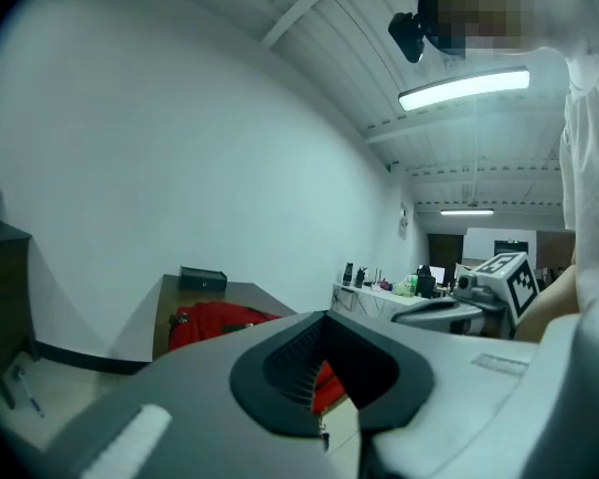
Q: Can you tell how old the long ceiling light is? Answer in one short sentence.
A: No, I can't tell the light's age from a photo.
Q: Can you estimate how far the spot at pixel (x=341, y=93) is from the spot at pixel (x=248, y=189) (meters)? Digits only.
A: 1.56
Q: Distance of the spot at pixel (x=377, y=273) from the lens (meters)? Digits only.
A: 2.33
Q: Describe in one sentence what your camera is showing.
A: A wide-angle view from a gripper shows a room with pale walls, long ceiling lights, a red cloth-like item on a dark surface, a cluttered white table further back, and a person partly visible at the right.
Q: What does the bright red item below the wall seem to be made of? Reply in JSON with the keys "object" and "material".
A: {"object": "red item", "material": "fabric"}
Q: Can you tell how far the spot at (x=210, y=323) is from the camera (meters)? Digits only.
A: 0.32
